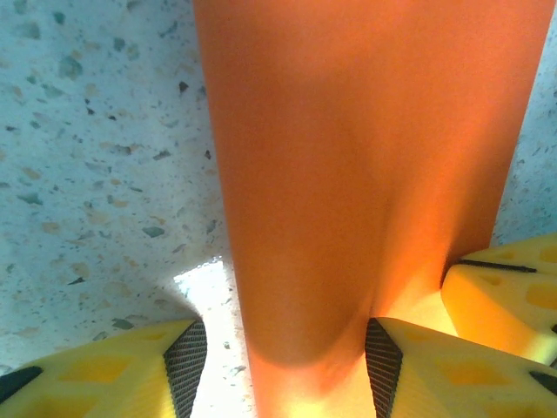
what is distance between point x=545, y=269 and point x=53, y=252
I need it in millimeters. About 127 millimetres
In this picture, how far from the camera is point x=83, y=381, in millimeters? About 60 millimetres
Do you think point x=53, y=252 or point x=545, y=269 is closer to the camera? Point x=53, y=252
